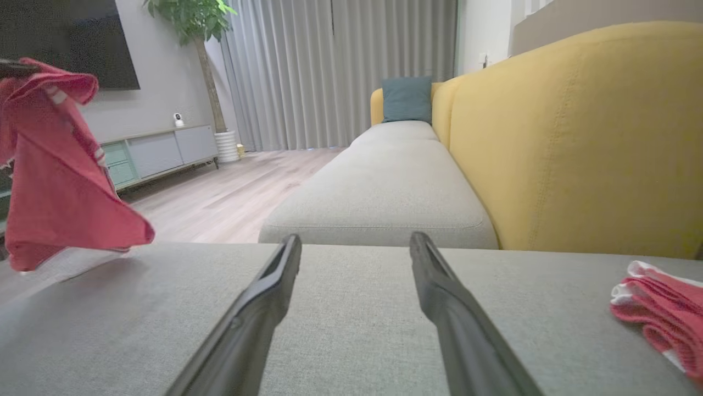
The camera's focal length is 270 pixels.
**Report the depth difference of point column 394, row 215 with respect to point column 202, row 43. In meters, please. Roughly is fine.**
-2.4

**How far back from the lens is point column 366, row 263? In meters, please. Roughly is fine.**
0.4

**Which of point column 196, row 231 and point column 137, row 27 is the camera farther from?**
point column 137, row 27

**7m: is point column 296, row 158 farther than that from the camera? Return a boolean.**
false

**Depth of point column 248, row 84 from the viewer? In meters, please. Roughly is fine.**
3.7

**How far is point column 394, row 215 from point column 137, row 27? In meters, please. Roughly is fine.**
3.3

